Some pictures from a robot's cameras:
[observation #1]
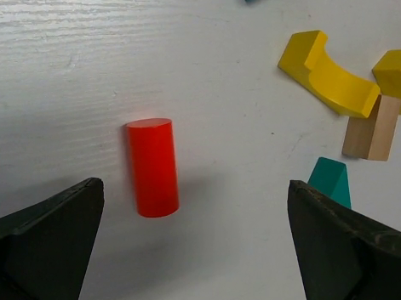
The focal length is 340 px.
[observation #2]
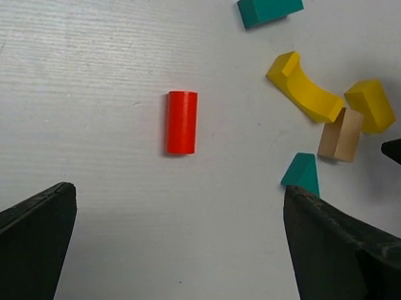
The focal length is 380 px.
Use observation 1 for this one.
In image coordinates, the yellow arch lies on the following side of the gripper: right.
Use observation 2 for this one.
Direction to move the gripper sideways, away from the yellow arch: left.
